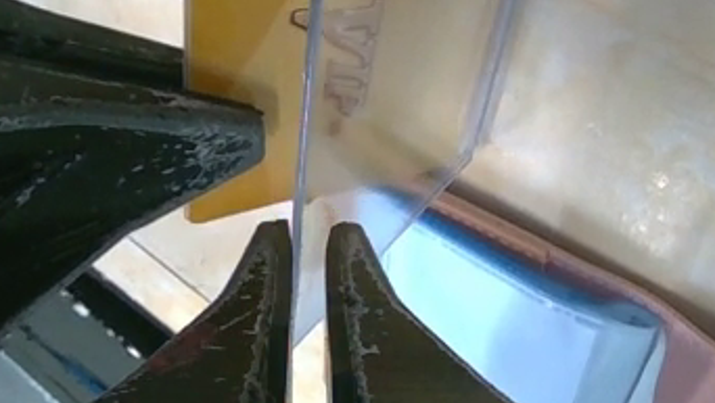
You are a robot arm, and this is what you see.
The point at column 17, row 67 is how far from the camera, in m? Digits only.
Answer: 0.119
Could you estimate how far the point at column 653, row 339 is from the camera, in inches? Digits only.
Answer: 7.3
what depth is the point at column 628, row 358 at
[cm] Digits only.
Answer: 19.2
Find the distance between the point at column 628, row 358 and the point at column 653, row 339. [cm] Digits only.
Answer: 0.8
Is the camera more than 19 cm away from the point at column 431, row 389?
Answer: no
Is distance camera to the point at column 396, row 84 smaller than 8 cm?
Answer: no
